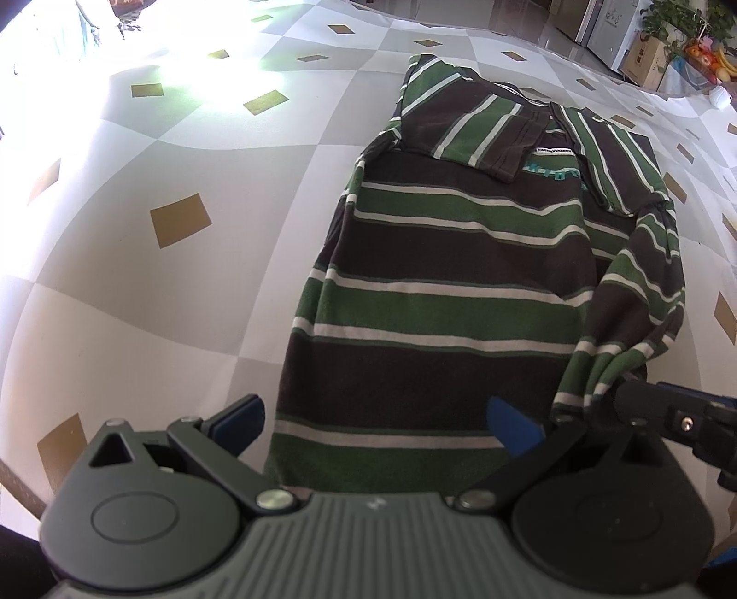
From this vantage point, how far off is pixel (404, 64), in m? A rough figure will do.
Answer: 0.41m
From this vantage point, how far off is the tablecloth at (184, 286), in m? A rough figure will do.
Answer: 0.19m
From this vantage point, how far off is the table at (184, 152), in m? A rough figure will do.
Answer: 0.25m
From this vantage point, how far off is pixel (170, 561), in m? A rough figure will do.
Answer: 0.04m
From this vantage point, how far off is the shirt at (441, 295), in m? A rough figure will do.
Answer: 0.19m
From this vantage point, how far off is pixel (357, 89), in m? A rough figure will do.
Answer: 0.32m
